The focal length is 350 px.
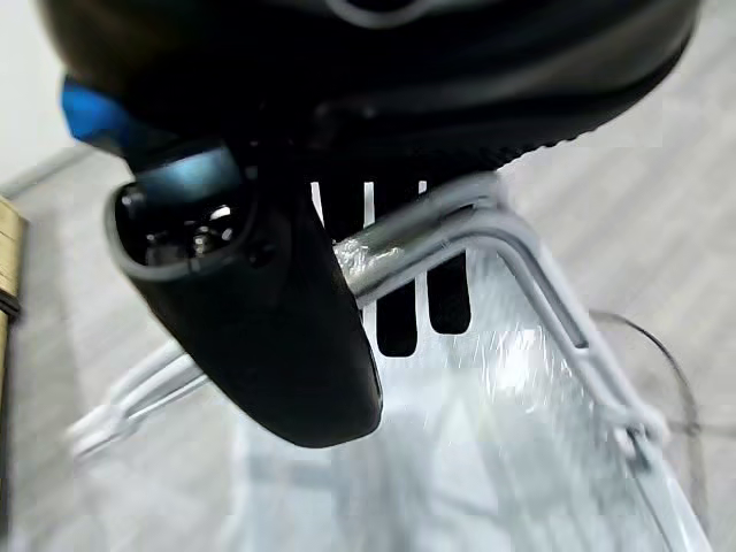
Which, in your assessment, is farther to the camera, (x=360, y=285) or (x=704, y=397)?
(x=704, y=397)

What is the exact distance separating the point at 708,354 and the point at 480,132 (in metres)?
0.849

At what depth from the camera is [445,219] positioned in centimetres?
9.8

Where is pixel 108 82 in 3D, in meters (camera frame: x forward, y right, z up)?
(0.049, -0.037, 0.029)

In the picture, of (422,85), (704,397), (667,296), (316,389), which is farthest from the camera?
(667,296)

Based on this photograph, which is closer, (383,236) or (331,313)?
(331,313)

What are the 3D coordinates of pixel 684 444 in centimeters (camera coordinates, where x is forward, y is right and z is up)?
(55.9, 52.0, -25.7)

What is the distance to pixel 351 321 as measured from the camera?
7.3cm

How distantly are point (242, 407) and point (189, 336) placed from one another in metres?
0.022

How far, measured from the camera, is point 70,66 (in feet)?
0.162

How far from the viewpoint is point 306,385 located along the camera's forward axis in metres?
0.073

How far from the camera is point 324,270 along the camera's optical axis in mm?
65

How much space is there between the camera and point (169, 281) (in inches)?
2.08

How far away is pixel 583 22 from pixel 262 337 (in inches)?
2.72

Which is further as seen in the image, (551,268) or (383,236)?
(551,268)

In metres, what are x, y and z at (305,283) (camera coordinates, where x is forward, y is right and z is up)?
(0.062, -0.011, 0.001)

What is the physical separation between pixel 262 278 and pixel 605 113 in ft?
0.218

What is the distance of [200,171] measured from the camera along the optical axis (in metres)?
0.056

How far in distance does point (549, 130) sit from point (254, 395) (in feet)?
0.247

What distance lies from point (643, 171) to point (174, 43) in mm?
1262

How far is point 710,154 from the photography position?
929 millimetres

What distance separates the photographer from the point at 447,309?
138 mm

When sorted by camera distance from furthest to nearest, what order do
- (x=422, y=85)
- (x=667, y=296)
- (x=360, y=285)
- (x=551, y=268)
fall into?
(x=667, y=296), (x=551, y=268), (x=360, y=285), (x=422, y=85)
